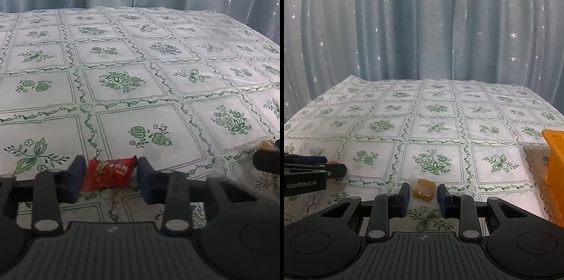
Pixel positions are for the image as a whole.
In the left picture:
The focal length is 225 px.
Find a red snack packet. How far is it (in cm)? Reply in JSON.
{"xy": [109, 175], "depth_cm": 15.4}
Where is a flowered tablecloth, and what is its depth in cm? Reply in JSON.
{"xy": [118, 86], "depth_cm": 25.4}
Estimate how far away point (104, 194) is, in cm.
15.4
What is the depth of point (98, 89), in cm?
24.7
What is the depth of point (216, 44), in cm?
38.9
